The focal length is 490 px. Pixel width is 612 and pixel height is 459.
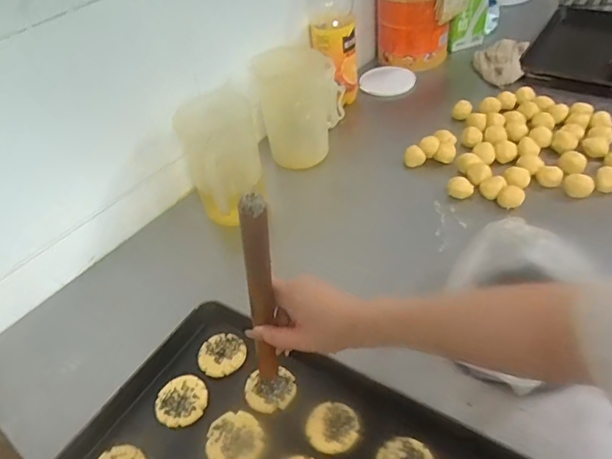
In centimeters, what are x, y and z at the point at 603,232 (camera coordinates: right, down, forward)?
(48.7, 0.5, 79.8)

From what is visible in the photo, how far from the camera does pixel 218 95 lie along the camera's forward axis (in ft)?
2.642

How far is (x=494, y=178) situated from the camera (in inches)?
33.56

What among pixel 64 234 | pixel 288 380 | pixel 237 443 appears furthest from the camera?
pixel 64 234

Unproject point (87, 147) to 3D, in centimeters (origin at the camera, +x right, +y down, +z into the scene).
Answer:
(-36.1, -13.5, 80.7)

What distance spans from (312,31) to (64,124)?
1.771 ft

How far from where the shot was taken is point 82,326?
28.85 inches

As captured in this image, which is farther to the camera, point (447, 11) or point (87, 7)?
point (447, 11)

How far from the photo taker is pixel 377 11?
1184 millimetres

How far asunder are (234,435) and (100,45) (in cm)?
58.8

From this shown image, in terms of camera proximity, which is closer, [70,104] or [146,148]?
[70,104]

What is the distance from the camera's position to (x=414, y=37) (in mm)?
1166

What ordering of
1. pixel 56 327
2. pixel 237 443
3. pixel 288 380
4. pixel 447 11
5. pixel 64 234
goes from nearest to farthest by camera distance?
pixel 237 443 → pixel 288 380 → pixel 56 327 → pixel 64 234 → pixel 447 11

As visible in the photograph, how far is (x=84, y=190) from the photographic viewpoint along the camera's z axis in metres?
0.830

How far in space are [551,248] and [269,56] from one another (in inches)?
21.08

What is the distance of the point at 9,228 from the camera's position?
0.780 m

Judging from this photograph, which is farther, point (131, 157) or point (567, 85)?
point (567, 85)

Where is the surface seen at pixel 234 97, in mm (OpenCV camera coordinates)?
(-120, -220, 813)

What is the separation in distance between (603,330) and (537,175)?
1.876ft

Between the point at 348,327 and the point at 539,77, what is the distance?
3.433 feet

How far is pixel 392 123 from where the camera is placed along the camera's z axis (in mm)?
1158

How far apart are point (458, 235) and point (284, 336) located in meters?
0.414

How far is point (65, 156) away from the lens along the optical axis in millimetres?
797
